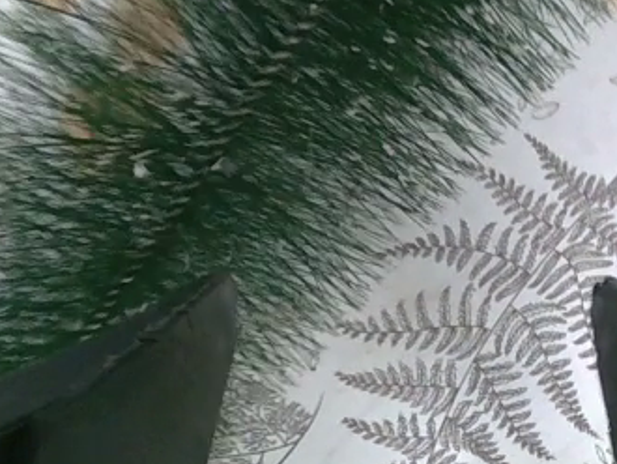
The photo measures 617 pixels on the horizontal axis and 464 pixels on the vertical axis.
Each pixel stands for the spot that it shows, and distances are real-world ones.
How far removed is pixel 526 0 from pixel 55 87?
0.174 meters

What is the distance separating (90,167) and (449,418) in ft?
0.528

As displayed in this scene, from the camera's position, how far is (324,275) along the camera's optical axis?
268mm

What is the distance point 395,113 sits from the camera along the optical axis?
0.829 feet

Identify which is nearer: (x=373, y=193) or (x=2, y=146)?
(x=373, y=193)

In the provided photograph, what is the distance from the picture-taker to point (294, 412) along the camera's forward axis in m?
0.278

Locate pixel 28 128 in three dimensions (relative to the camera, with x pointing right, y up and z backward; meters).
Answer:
(-0.103, 0.039, -0.287)

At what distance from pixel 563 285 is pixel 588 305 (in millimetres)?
11

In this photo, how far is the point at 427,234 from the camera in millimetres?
257

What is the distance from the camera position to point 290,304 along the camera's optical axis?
0.894ft

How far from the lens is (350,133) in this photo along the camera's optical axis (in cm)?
25.7

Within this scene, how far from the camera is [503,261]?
25.1 cm

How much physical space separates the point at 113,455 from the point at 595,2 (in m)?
0.209

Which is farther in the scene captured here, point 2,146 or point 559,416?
point 2,146

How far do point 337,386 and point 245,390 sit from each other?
1.38 inches

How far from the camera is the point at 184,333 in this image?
0.121m

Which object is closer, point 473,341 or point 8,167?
point 473,341

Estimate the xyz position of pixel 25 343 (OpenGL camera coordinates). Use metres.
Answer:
(-0.107, -0.042, -0.300)

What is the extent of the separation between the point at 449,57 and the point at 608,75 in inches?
2.15

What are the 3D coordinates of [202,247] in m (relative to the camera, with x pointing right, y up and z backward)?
(-0.038, -0.006, -0.277)

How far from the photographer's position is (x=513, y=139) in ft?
0.801
